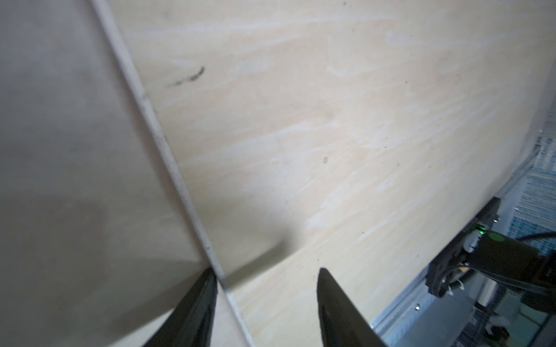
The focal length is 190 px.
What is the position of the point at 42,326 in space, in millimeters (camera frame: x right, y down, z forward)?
(-77, 51, 66)

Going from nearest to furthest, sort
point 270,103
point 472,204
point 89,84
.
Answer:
1. point 89,84
2. point 270,103
3. point 472,204

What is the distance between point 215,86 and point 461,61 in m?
0.176

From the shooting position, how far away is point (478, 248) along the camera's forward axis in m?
0.282

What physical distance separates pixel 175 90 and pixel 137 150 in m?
0.022

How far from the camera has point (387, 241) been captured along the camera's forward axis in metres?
0.168

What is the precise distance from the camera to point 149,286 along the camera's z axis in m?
0.080

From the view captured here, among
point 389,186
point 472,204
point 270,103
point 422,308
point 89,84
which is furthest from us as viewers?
point 422,308

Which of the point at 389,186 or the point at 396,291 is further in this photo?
the point at 396,291

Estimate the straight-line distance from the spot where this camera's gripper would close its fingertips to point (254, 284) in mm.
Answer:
17

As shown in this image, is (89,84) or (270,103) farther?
(270,103)

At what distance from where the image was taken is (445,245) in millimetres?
254

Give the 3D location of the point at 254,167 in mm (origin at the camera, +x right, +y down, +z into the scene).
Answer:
(-6, -1, 84)

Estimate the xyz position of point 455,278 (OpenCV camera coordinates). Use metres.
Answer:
(0.289, 0.158, 0.300)

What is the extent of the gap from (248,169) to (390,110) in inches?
3.65

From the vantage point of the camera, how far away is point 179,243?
0.080 meters

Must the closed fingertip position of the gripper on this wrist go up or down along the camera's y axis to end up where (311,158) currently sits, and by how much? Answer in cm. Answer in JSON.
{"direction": "up", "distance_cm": 5.5}

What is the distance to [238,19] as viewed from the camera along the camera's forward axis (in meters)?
0.065

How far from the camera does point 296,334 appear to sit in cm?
14.1

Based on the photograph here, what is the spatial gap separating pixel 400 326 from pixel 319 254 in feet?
0.838

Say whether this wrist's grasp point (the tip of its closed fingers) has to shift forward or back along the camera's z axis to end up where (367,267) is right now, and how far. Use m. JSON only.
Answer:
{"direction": "forward", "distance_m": 0.068}

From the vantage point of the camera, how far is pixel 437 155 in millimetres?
164

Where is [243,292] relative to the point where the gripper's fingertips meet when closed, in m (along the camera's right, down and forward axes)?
(-0.014, 0.012, 0.009)

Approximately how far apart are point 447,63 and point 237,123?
0.500 feet

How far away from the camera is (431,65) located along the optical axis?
0.122 meters
